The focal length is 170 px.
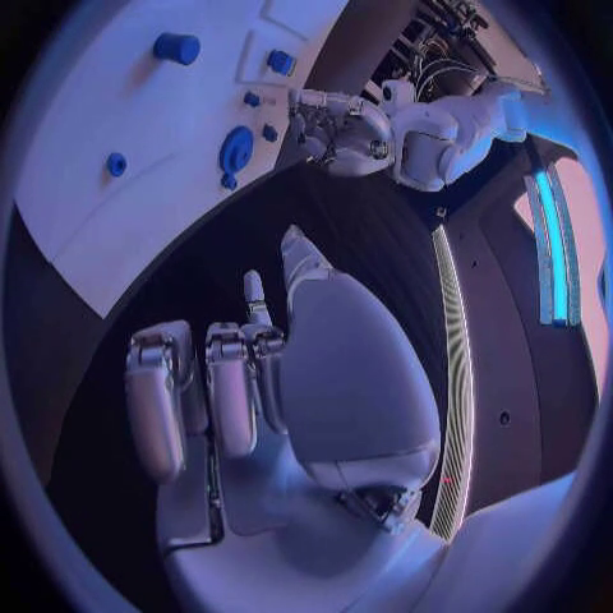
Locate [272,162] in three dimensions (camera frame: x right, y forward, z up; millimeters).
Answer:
(-66, 327, 256)

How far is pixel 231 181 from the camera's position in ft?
0.732

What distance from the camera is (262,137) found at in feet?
0.763

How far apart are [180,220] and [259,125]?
166mm

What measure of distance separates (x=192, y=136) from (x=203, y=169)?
5.2cm

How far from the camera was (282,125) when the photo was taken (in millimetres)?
255

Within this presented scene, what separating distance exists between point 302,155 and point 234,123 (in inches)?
13.46

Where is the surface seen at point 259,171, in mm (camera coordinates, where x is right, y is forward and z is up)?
(-88, 307, 223)

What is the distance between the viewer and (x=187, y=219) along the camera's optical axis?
20.4 centimetres

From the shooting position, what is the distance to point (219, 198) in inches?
9.67

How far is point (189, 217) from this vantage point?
208 mm

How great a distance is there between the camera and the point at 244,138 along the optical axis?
0.604 feet

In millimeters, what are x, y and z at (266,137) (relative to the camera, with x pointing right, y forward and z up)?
(-59, 227, 224)

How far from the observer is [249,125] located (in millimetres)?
189

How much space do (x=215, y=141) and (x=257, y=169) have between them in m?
0.147

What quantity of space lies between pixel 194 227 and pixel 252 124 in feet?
0.511

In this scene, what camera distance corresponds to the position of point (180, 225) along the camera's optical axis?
198 millimetres

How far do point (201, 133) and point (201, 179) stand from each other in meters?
0.058
